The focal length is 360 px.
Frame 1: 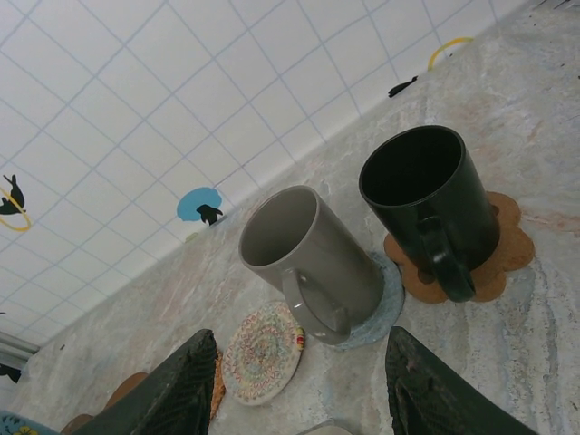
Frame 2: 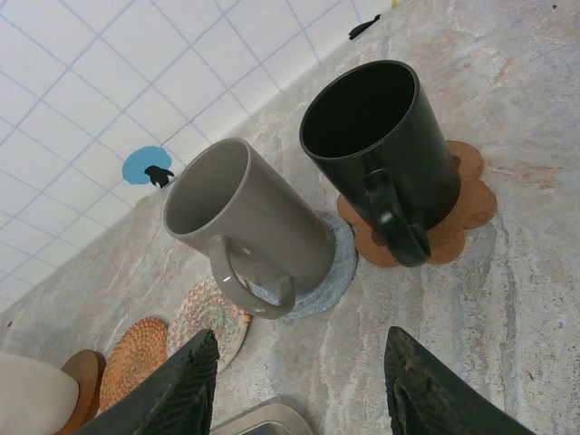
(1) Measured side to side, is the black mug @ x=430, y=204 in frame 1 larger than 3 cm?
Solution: Yes.
